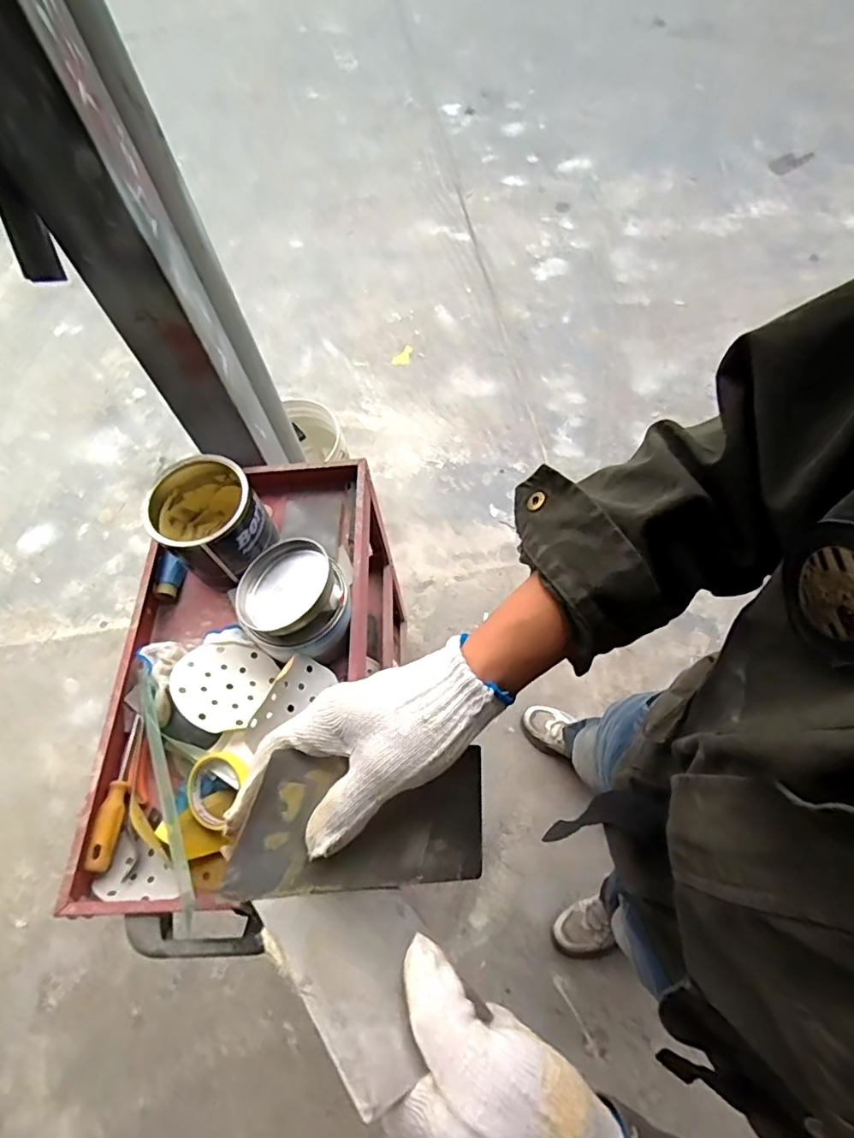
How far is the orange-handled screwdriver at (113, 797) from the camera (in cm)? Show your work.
Edge pixels: (140, 718), (92, 875)
Actual size parallel to the image plane ≈ 21.6 cm
Size in the image = √((140 − 92)² + (875 − 718)²) = 164 px
Focal length ≈ 560 px
Depth = focal length × actual size / size in the image = 560 × 21.6 / 164 = 73.8 cm
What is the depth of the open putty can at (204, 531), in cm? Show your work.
Edge pixels: (165, 472), (258, 557)
Actual size parallel to the image plane ≈ 19.4 cm
Size in the image = √((258 − 165)² + (557 − 472)²) = 126 px
Depth = focal length × actual size / size in the image = 560 × 19.4 / 126 = 86.2 cm
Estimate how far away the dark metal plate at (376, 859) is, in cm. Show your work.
Edge pixels: (225, 864), (483, 857)
Actual size parallel to the image plane ≈ 14.4 cm
Size in the image = √((483 − 225)² + (864 − 857)²) = 258 px
Depth = focal length × actual size / size in the image = 560 × 14.4 / 258 = 31.3 cm
